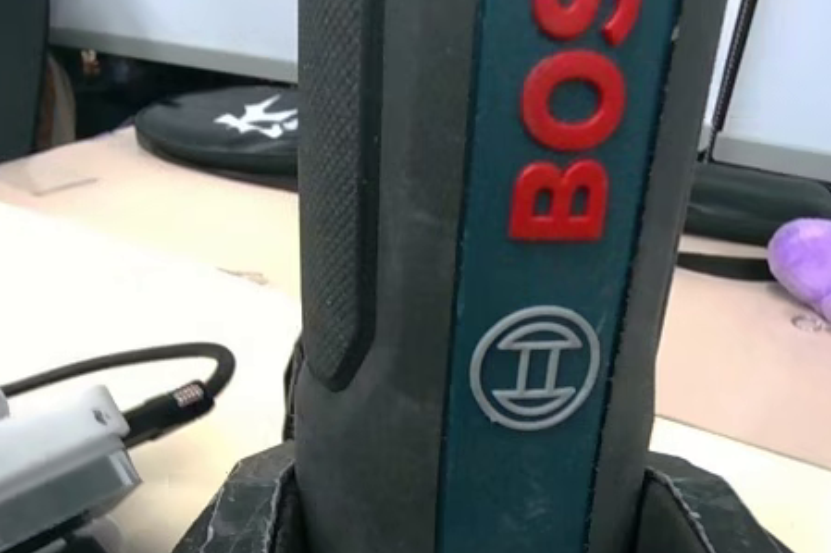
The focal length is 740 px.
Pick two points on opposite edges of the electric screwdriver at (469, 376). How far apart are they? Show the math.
True span: about 3.4 cm
Edge pixels: (299, 374), (652, 379)
Apparent span = sqrt((652 - 299)^2 + (379 - 374)^2) = 353 px
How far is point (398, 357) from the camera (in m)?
0.064
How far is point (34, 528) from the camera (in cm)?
15.9
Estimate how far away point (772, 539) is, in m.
0.069
